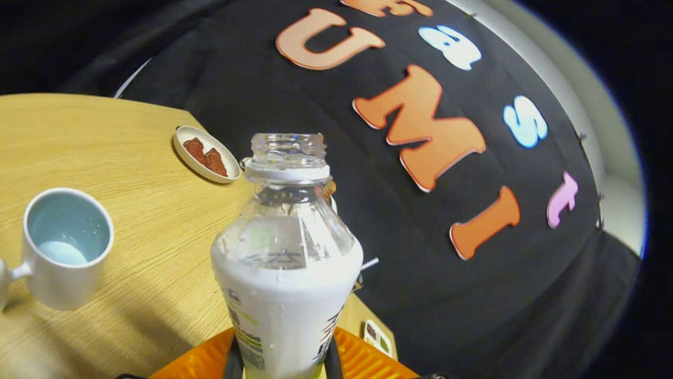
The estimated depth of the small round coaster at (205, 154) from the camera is 0.58 m.
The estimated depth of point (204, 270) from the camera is 0.29 m.
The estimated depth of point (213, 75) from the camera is 0.71 m.
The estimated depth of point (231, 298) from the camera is 0.07 m.
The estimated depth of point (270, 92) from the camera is 0.71 m.
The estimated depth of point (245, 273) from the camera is 0.07 m.
